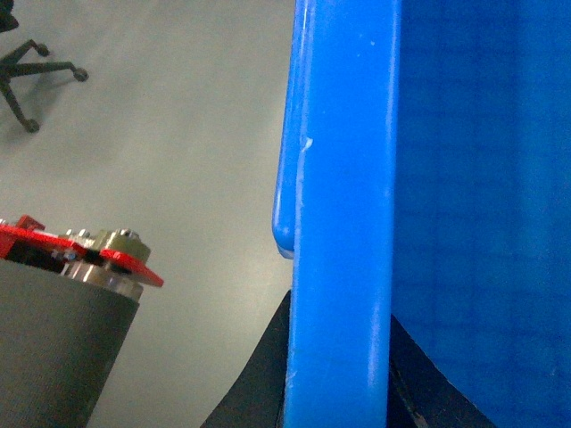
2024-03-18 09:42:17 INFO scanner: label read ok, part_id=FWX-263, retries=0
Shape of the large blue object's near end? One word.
Rounded
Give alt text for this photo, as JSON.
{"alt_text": "A large bright blue object close to the camera above a grey floor, with a red and metallic part at the left"}
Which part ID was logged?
The logged part ID is FWX-263.
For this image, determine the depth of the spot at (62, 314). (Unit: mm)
362 millimeters.
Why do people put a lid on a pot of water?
A lid traps heat so the water boils faster.
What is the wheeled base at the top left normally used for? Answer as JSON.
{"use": "supporting a chair so it can roll around"}
